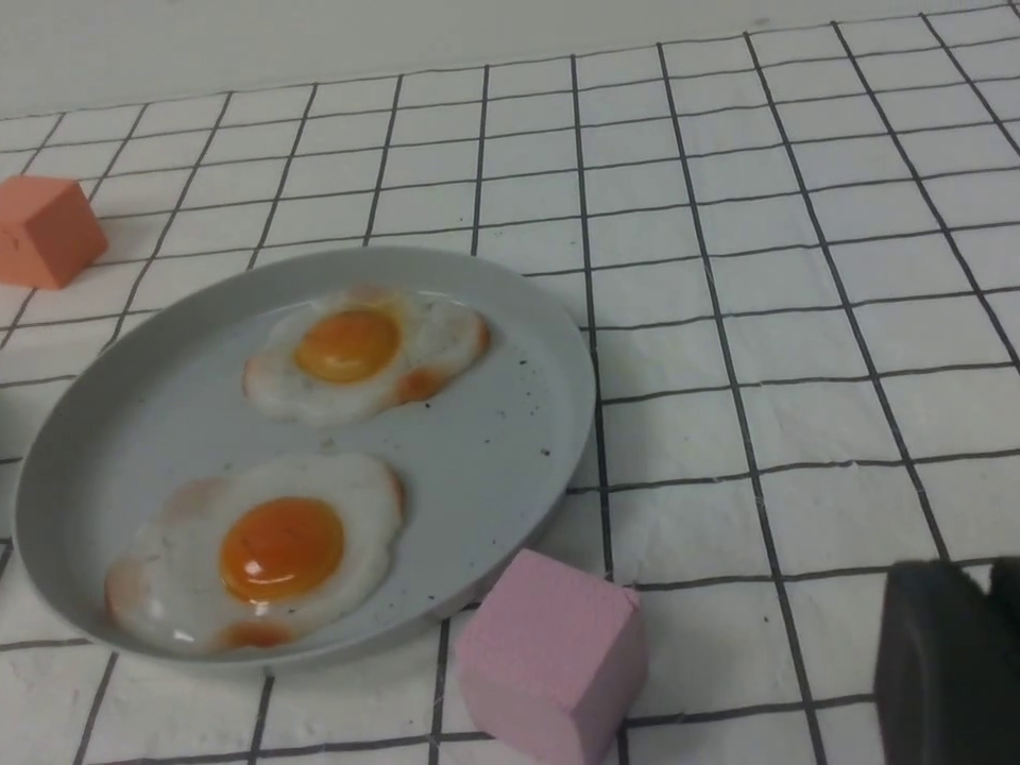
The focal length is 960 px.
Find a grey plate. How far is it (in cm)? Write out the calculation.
Position in the image: (510, 426)
Endpoints: (14, 523), (594, 399)
Apparent size = sqrt((594 - 14)^2 + (523 - 399)^2) = 593 px
True size: about 18.2 cm
Distance = focal length * true size / apparent size = 960 * 18.2 / 593 = 29.5 cm
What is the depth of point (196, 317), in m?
0.367
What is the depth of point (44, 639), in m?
0.284
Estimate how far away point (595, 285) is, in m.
0.380
